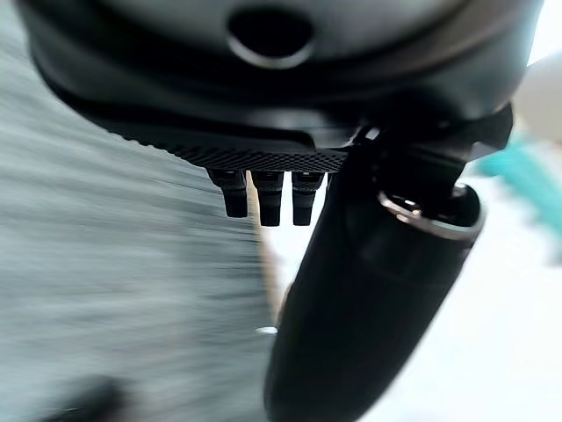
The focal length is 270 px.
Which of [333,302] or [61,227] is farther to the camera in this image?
[61,227]

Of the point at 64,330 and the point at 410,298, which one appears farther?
the point at 64,330

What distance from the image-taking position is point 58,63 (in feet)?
0.19

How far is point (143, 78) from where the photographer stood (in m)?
0.06

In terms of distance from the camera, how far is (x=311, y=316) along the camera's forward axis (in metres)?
0.08

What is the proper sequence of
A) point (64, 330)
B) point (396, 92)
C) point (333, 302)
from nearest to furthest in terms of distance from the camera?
point (396, 92) → point (333, 302) → point (64, 330)

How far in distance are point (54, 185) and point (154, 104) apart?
71.2 centimetres

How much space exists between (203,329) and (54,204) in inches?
17.60

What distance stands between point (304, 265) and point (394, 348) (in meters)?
0.04

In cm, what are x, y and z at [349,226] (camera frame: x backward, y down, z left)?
(-6.5, 0.1, -1.4)

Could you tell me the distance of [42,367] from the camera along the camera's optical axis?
0.47 meters

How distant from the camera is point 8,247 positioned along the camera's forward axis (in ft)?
1.62

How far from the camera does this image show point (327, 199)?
0.08 meters

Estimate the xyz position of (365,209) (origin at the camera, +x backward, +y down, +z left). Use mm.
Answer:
(-62, -3, -17)

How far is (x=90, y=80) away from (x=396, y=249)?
0.256ft

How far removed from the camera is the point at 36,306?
1.624 ft

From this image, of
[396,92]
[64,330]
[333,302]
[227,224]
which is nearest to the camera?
[396,92]

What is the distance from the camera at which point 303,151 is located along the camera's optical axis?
8.0cm

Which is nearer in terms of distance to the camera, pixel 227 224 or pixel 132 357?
pixel 132 357

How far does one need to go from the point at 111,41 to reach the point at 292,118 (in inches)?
1.53

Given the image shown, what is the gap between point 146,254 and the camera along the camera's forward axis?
67.3 centimetres

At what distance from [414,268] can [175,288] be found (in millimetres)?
737

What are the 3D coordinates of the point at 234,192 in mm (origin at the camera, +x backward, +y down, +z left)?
(-165, -18, 37)
